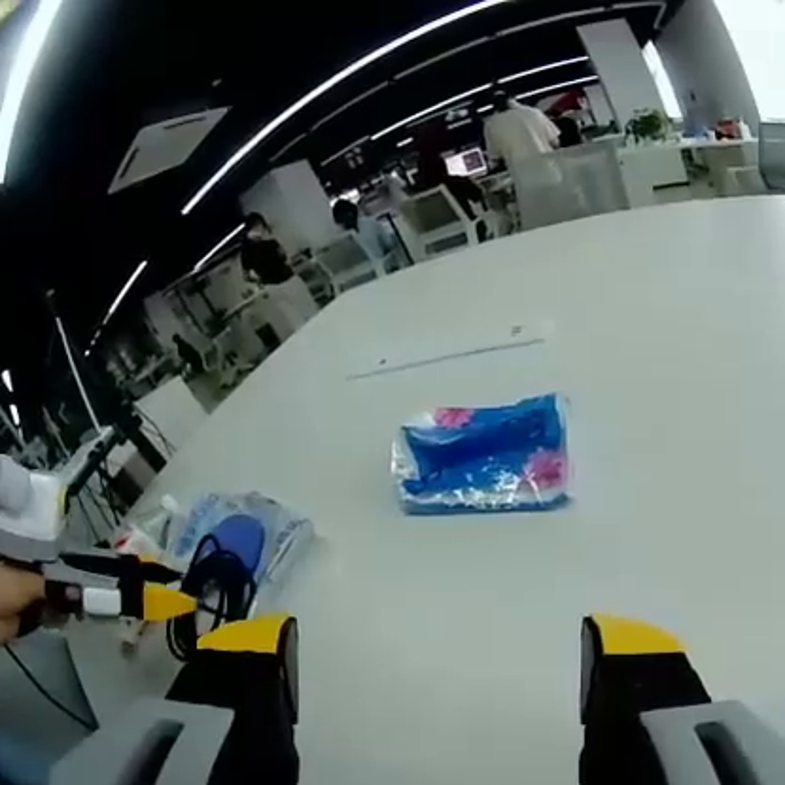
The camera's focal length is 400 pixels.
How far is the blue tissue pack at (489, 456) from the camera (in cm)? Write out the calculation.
True size ≈ 13.4 cm
Edge pixels: (391, 464), (567, 450)
Apparent size = √((567 - 391)² + (464 - 450)²) = 177 px
Distance from the camera = focal length · true size / apparent size = 400 · 13.4 / 177 = 30.3 cm
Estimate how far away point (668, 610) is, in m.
0.160
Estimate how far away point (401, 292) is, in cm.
85.7
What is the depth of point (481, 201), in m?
2.520
